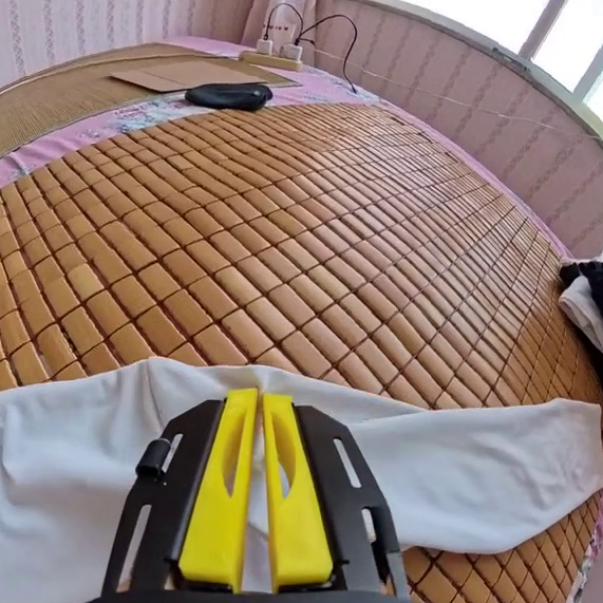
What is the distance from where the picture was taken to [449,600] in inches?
5.58

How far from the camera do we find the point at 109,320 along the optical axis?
20.7cm

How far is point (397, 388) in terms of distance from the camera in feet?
0.806

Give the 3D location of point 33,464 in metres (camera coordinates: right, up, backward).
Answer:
(-0.172, -0.091, -0.118)

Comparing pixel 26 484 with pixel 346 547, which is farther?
pixel 26 484

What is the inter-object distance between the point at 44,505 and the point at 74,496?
2.4 cm

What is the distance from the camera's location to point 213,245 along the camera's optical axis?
287 millimetres

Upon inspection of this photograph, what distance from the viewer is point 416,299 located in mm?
324

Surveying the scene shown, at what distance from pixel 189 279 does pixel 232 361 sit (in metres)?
0.088

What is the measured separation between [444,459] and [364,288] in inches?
7.02

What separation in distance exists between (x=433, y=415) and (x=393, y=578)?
0.194m

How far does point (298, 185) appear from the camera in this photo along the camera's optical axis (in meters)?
0.395

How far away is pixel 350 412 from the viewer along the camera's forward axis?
0.689 ft

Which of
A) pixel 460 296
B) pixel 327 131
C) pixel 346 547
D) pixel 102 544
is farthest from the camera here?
pixel 327 131

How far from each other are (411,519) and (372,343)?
0.500 feet

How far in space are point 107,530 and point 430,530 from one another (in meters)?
0.234

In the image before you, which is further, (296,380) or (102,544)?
(296,380)

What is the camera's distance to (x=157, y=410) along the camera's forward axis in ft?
0.547

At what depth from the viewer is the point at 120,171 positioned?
0.335 m

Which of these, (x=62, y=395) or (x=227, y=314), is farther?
(x=227, y=314)

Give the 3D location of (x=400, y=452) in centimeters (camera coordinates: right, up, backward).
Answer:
(7.9, -10.9, -20.0)

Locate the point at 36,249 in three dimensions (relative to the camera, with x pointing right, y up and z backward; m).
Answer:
(-0.261, 0.074, -0.231)

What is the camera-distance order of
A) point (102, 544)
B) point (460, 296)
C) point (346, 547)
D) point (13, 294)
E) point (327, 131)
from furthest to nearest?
point (327, 131)
point (460, 296)
point (13, 294)
point (102, 544)
point (346, 547)
